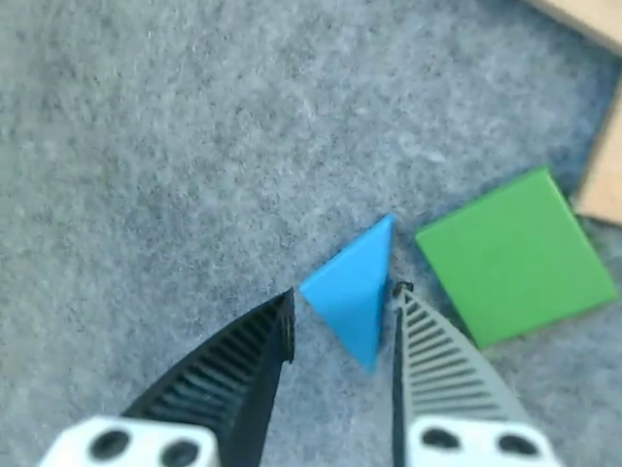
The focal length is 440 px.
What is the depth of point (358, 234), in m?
0.13
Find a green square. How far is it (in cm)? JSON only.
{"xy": [515, 262], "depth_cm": 10.7}
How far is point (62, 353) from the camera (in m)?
0.20
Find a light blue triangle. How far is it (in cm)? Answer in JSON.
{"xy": [344, 291], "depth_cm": 12.5}
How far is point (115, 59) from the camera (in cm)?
15.3
